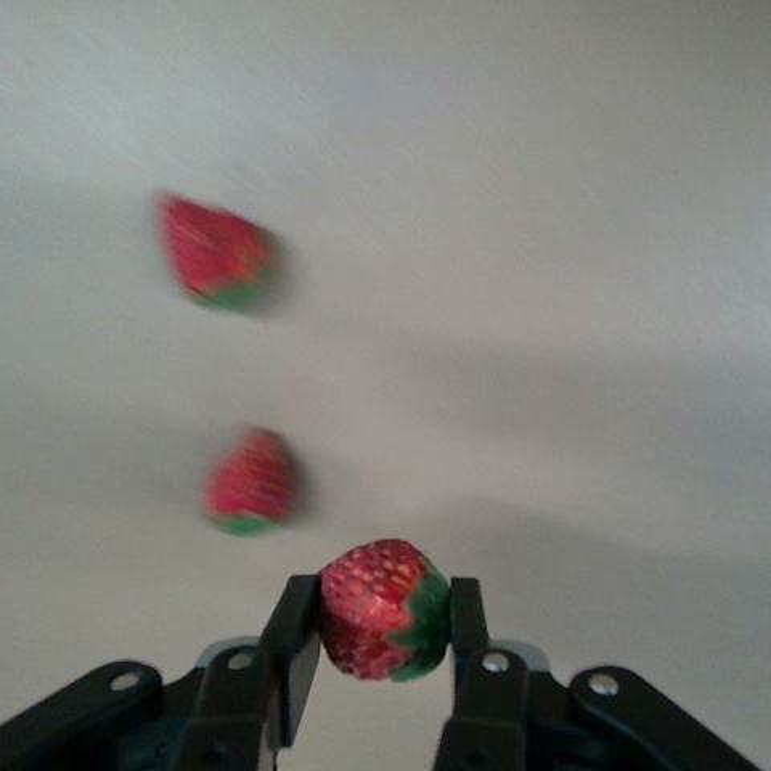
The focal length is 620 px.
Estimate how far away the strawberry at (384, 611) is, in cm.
14.0
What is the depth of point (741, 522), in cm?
23.2
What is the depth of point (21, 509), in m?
0.242
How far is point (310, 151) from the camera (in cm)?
21.0
